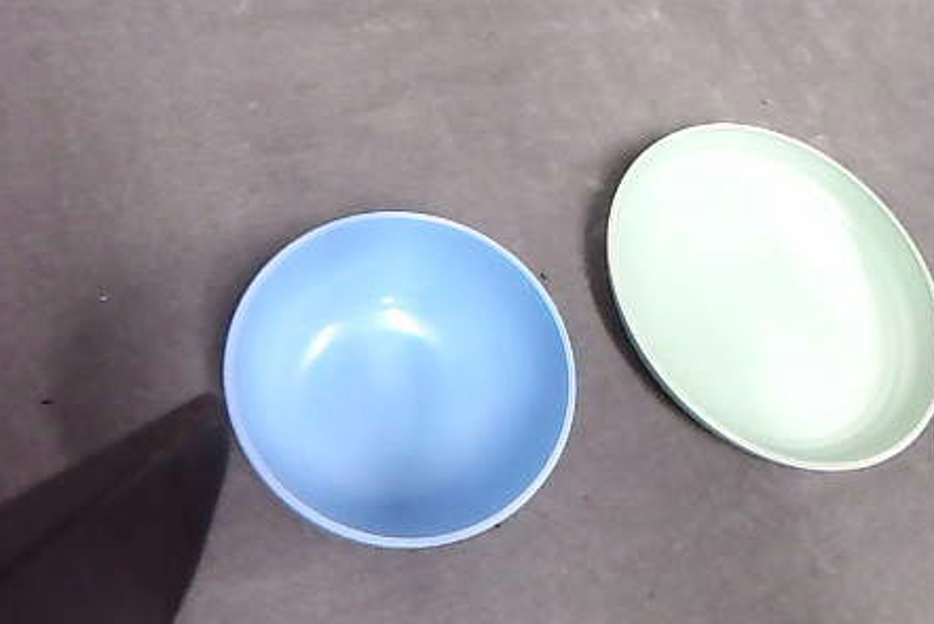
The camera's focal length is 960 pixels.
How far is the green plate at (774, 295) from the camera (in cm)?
48.4
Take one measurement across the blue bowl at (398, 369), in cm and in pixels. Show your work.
Physical size ≈ 13.4 cm
Edges: (225, 379), (573, 379)
Size in pixels = 573 - 225 = 348 px
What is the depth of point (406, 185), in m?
0.480
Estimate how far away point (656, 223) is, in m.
0.513
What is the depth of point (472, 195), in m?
0.491
